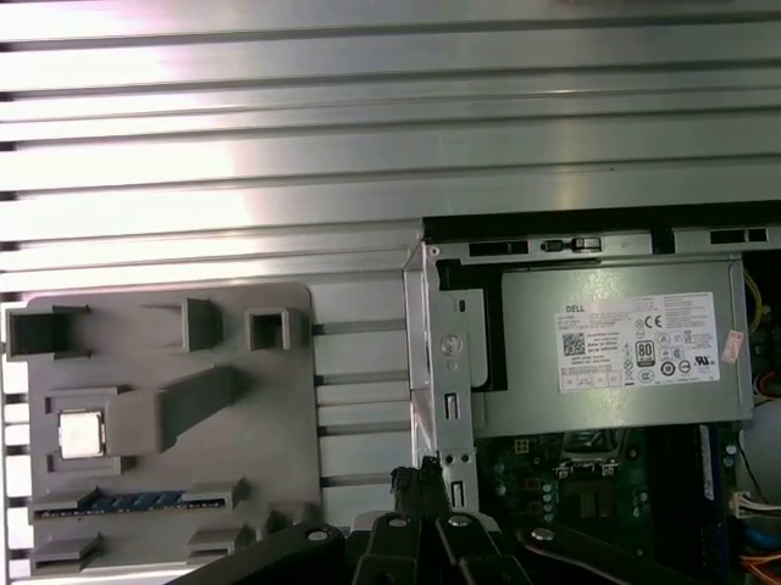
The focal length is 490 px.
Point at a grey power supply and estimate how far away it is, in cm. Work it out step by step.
Location: (610, 354)
Endpoints: (506, 352), (740, 336)
Span in pixels = √((740 - 506)² + (352 - 336)²) = 235 px
Physical span ≈ 11.3 cm
Distance from the camera = focal length · physical span / span in pixels = 490 · 11.3 / 235 = 23.6 cm
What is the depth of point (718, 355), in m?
0.228
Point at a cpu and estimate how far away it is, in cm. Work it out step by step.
Location: (81, 434)
Endpoints: (81, 411), (81, 457)
Span in pixels = 457 - 411 = 46 px
Physical span ≈ 3.4 cm
Distance from the camera = focal length · physical span / span in pixels = 490 · 3.4 / 46 = 36.2 cm
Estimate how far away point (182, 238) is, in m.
0.383
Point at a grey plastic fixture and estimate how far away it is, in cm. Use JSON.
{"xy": [262, 404], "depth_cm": 37.3}
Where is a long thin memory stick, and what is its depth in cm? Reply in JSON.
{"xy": [136, 500], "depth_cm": 35.6}
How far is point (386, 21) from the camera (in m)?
0.391
